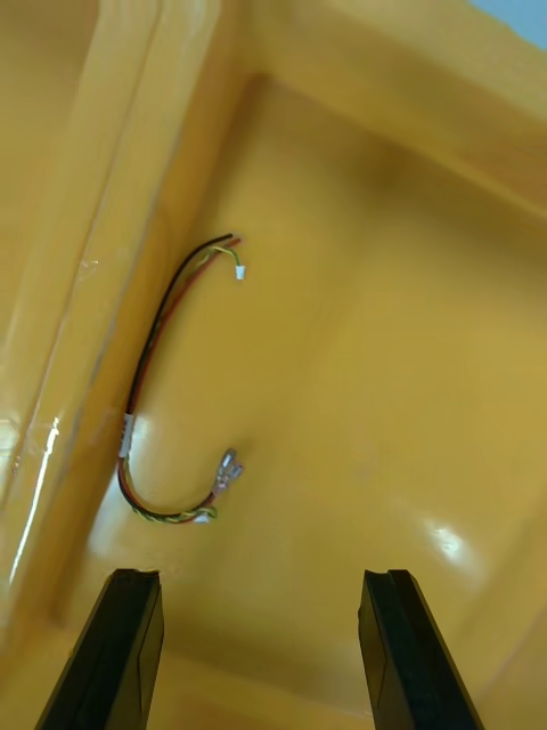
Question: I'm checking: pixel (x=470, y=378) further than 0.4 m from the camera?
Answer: no

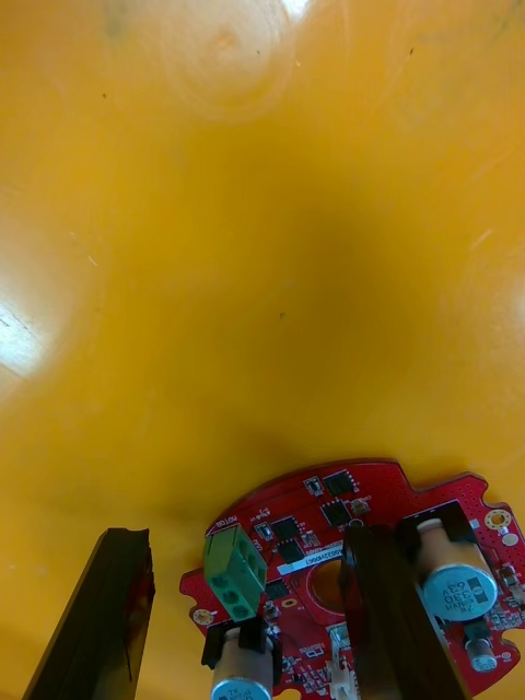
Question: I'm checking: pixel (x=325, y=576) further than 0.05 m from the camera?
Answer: yes

